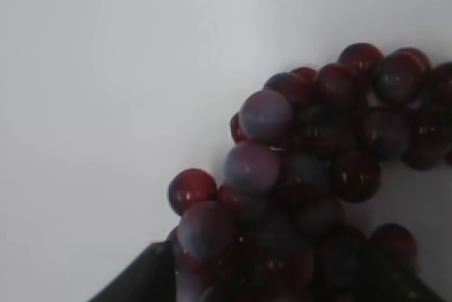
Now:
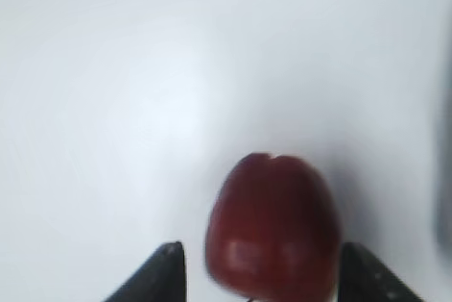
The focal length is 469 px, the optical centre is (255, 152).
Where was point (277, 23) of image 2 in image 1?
out of view
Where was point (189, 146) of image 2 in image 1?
out of view
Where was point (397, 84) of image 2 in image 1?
out of view
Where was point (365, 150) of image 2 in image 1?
out of view
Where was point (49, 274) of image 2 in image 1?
out of view
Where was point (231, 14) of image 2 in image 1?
out of view
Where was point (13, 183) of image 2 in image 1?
out of view
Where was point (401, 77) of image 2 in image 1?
out of view
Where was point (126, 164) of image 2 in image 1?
out of view
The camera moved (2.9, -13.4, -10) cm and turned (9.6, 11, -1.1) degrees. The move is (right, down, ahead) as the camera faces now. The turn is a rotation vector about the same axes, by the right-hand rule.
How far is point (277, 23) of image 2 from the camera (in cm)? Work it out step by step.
Same point in image 1: out of view, so can't triangulate
Estimated depth ≈ 26.9 cm
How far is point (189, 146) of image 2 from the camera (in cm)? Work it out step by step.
Same point in image 1: out of view, so can't triangulate
Estimated depth ≈ 27.4 cm
